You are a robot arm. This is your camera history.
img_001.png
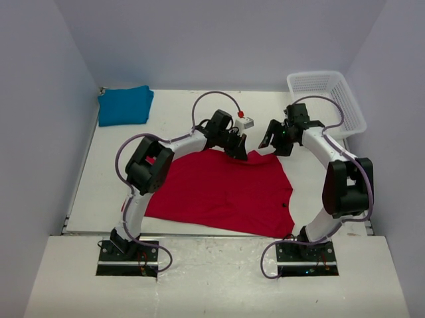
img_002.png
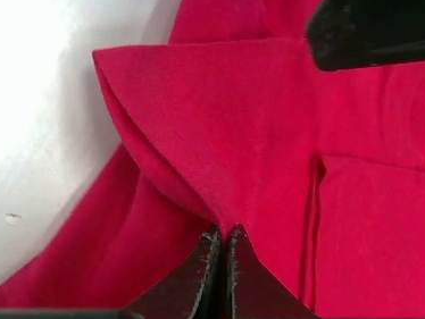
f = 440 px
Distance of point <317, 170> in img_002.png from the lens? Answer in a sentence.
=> Measured from the camera, point <317, 170> in img_002.png is 21.8 cm away.
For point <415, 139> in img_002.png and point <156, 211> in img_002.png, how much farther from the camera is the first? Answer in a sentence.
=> The depth of point <415, 139> in img_002.png exceeds that of point <156, 211> in img_002.png by 8.3 cm.
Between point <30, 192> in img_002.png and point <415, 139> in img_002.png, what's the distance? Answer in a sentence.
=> The real-world distance between point <30, 192> in img_002.png and point <415, 139> in img_002.png is approximately 20.7 cm.
